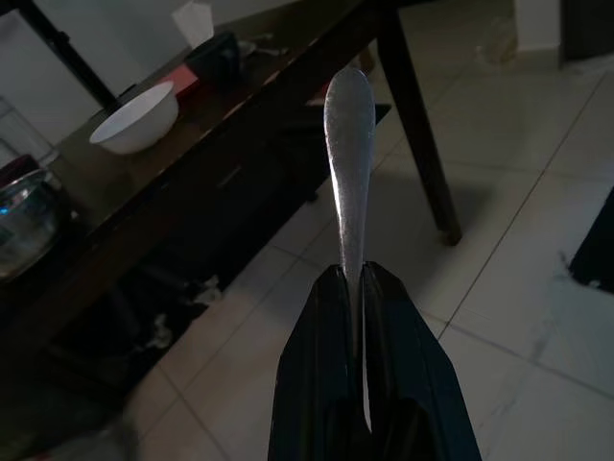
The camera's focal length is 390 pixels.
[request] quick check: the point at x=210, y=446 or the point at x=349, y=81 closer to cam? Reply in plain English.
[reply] Of the point at x=210, y=446 and the point at x=349, y=81, the lower depth value goes to the point at x=349, y=81.
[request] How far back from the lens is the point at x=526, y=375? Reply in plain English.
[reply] In camera coordinates, the point at x=526, y=375 has a depth of 73.5 centimeters.
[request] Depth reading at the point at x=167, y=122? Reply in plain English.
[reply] The camera is separated from the point at x=167, y=122 by 54.5 centimeters.
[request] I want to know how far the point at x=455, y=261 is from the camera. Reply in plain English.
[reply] In camera coordinates, the point at x=455, y=261 has a depth of 96.2 centimeters.
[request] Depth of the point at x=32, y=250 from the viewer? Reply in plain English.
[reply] In this image, the depth of the point at x=32, y=250 is roughly 40.3 centimeters.
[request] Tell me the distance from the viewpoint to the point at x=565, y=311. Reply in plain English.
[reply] The distance between the lens and the point at x=565, y=311 is 78.1 centimeters.
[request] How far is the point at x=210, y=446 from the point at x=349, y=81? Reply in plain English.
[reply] distance from the point at x=210, y=446 to the point at x=349, y=81 is roughly 106.6 centimeters
